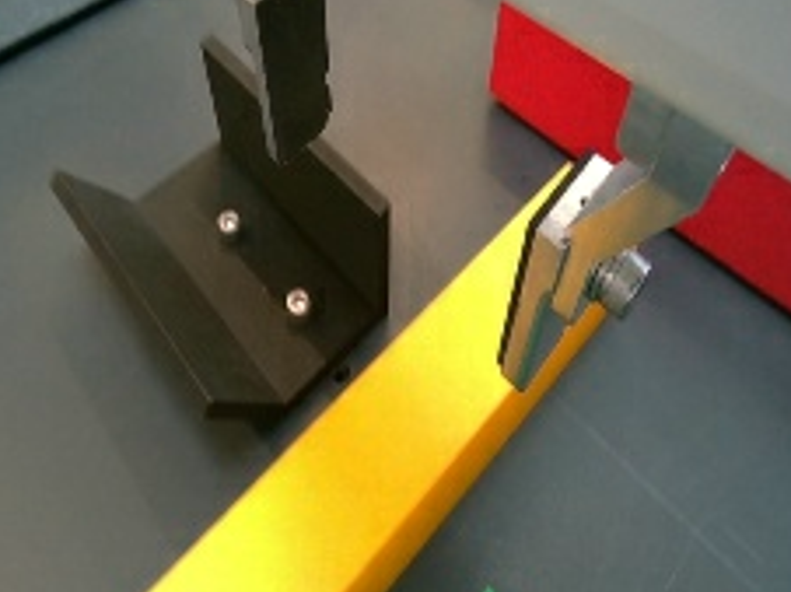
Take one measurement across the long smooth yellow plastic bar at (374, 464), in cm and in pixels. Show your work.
True size ~ 5.1 cm
Endpoints: (319, 420), (441, 519)
Size in the image = sqrt((441 - 319)**2 + (519 - 420)**2) = 157 px
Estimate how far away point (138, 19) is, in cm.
35.2
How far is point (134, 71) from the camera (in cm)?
32.6
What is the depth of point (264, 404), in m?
0.202
